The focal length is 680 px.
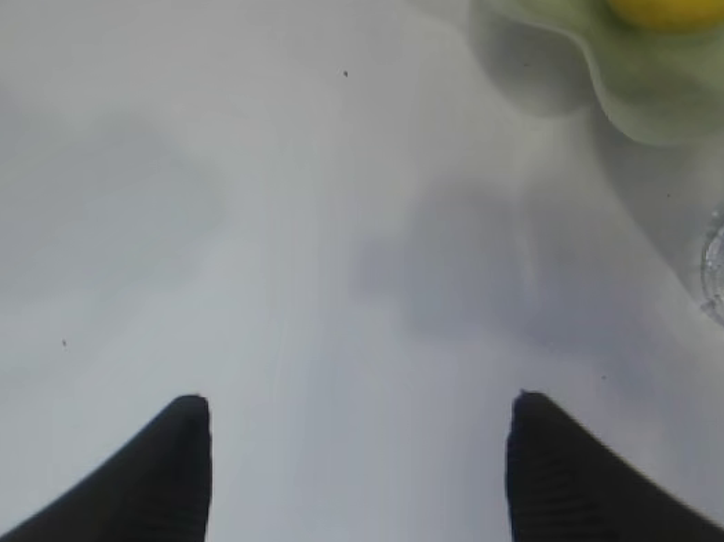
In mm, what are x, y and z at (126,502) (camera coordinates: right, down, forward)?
(-29, 28, 83)

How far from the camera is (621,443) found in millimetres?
263

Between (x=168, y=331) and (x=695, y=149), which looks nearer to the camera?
(x=168, y=331)

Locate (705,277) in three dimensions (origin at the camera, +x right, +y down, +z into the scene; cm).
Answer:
(13.4, 0.3, 27.0)

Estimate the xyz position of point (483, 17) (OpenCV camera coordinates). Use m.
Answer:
(0.050, -0.104, 0.279)

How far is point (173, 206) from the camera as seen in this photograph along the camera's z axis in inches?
10.16

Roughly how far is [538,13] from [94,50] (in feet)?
0.58

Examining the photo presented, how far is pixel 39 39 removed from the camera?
0.856ft

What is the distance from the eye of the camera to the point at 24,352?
0.807 ft

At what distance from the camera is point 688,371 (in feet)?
0.88

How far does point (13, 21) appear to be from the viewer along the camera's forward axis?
26.1cm

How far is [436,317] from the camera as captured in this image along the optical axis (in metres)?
0.26

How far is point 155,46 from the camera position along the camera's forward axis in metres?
0.27

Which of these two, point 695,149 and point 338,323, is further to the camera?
point 695,149

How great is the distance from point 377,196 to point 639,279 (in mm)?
108

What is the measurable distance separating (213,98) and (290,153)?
3.7 cm

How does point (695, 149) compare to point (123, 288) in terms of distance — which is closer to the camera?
point (123, 288)

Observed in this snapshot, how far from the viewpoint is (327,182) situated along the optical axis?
0.869ft

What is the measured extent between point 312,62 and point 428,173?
6.4cm

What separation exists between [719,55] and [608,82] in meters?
0.05

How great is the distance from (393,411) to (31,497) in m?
0.13
